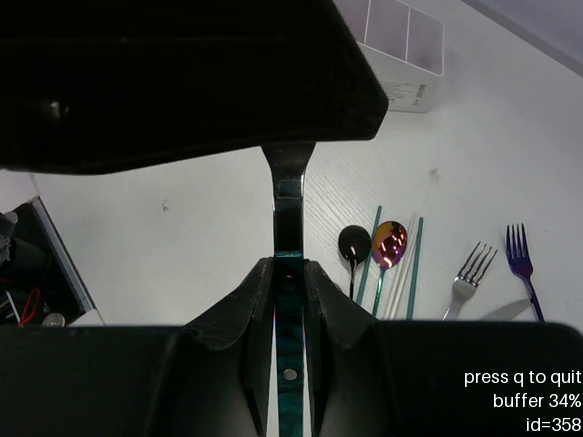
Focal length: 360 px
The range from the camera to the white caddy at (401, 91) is 0.457 m.
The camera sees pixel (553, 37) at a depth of 0.514 m.
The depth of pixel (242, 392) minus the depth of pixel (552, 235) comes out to -0.346 m.
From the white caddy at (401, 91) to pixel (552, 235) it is 0.247 m.
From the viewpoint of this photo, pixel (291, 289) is 0.135 m away.
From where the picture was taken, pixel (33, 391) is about 0.030 m away.
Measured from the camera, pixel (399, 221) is 0.436 m away.
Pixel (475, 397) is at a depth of 0.029 m.
